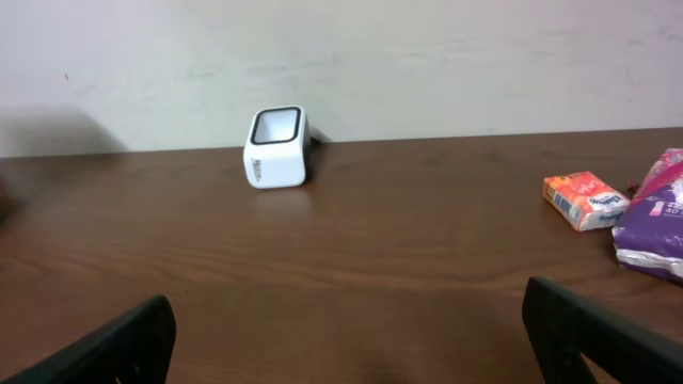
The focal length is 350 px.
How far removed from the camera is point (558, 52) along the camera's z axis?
0.504m

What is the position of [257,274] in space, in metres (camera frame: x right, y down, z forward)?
(-0.085, 0.089, 0.363)

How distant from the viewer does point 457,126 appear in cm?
58.9

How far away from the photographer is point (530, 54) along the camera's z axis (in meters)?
0.512

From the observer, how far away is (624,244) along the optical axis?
11.56 inches

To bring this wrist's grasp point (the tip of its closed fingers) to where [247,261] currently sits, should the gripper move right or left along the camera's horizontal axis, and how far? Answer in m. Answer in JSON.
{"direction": "left", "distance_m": 0.101}

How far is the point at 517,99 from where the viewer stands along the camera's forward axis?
0.548 meters

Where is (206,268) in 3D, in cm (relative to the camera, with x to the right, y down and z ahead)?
(-14.6, 8.6, 38.3)

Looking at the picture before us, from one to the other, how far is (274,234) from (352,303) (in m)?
0.149

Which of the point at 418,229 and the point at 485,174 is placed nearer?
the point at 418,229

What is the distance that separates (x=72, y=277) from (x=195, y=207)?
0.166 metres

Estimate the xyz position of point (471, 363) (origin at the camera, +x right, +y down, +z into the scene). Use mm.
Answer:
(97, 127, 252)

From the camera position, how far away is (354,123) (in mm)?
620

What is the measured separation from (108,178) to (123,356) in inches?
27.04

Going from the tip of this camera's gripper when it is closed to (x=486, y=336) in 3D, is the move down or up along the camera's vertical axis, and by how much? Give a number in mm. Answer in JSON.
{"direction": "down", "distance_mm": 79}

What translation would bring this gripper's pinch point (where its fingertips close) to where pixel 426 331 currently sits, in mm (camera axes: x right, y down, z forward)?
(71, 79, 185)

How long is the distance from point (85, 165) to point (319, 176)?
1.740 ft

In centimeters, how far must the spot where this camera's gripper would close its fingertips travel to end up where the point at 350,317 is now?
22.1

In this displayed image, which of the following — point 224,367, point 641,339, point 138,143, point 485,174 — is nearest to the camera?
point 641,339

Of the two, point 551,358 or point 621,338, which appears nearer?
point 621,338

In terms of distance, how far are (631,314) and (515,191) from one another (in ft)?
0.628

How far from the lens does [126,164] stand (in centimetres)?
68.7

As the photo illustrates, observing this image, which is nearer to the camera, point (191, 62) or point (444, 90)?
point (444, 90)

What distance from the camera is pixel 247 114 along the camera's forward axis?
65.1cm

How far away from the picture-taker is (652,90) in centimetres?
50.8

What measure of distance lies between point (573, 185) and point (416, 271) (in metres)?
0.210

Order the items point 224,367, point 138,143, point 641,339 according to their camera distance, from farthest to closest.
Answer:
point 138,143 > point 224,367 > point 641,339
